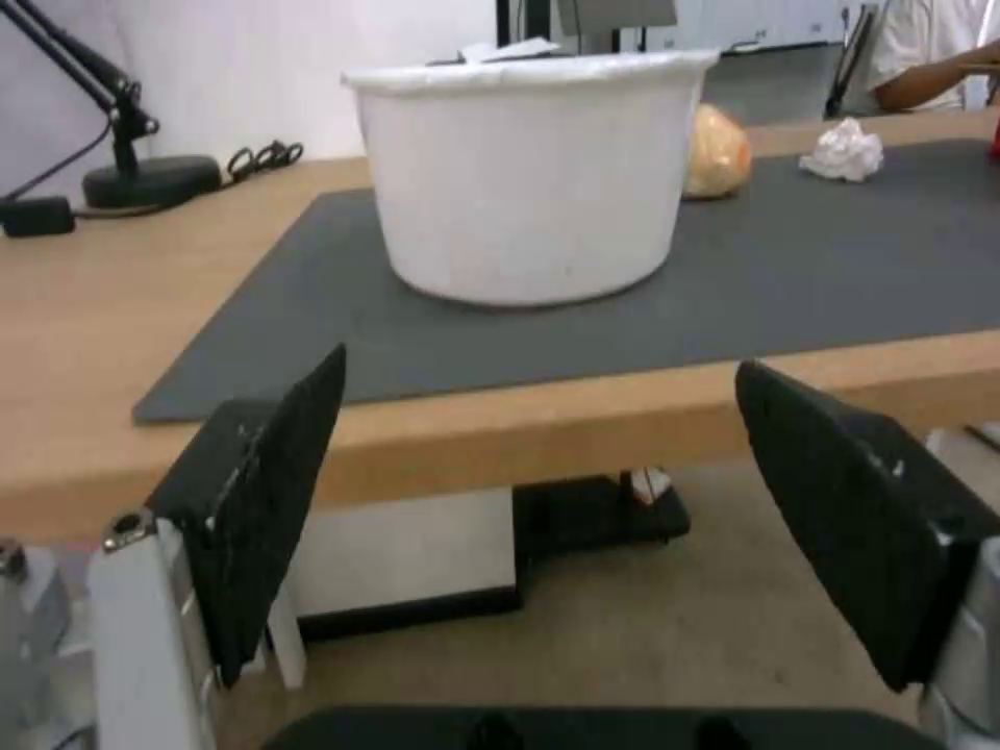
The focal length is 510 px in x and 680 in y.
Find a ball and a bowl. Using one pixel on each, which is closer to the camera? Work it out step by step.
Ball: at (717, 155), depth ≈ 42.2 cm
Bowl: at (527, 173), depth ≈ 23.9 cm
Comparison: 23.9 < 42.2
Answer: bowl
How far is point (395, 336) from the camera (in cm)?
27.0
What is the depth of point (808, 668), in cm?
100.1
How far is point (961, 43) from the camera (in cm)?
174.3
